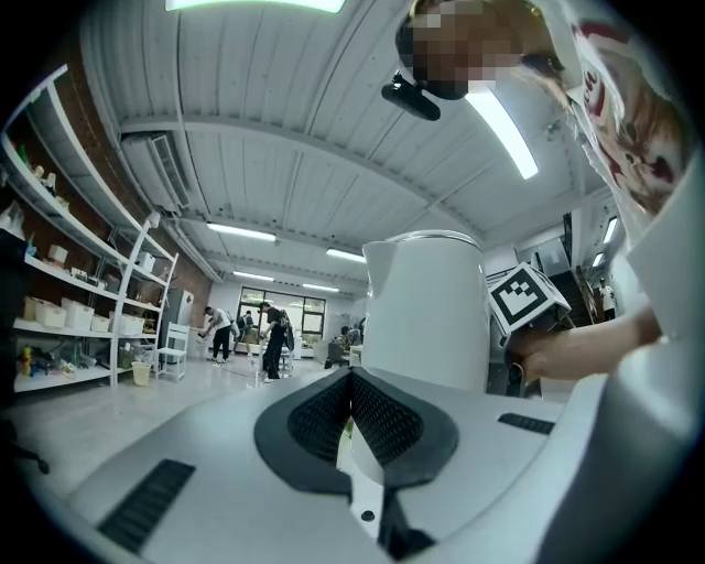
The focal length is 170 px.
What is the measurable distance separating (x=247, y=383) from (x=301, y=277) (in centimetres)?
325.7

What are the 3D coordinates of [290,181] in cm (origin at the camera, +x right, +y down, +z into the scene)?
(-84.2, -142.8, 203.4)

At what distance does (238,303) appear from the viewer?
16.154 feet

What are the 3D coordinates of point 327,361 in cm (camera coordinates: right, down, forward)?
(-56.3, 190.9, 382.3)

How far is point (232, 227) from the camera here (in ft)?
7.815

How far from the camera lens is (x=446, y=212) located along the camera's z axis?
2194 millimetres

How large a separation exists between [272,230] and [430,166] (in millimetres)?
2859

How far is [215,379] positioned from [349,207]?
12.725 feet

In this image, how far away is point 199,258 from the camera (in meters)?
3.439

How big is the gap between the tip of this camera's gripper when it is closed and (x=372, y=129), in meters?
2.075

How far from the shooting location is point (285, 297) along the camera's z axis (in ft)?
16.757

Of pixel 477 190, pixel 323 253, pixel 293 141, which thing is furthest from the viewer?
pixel 323 253

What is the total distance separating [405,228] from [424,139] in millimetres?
1632

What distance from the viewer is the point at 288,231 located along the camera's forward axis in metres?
3.134

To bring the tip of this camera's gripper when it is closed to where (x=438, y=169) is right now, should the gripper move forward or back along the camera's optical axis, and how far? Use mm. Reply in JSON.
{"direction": "forward", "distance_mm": 1585}

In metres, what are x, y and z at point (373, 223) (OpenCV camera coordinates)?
(0.412, -1.083, 2.859)

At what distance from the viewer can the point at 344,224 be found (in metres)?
2.929

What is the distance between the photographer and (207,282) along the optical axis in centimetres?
456.1

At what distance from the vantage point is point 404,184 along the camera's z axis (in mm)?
1873

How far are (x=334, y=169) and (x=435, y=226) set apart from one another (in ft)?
6.646

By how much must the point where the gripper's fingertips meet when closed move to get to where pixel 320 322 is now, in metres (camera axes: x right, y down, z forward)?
(-1.004, 1.196, 5.148)

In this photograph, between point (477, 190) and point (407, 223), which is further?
point (407, 223)

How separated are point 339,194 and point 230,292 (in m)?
4.923

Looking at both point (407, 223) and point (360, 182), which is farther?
point (407, 223)

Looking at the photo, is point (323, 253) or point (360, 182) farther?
point (323, 253)

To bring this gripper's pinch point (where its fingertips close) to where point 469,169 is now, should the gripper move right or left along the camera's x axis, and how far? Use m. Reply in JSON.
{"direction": "right", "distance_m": 1.492}

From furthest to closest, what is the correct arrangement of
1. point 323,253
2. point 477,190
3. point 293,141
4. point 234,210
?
point 323,253 → point 234,210 → point 477,190 → point 293,141
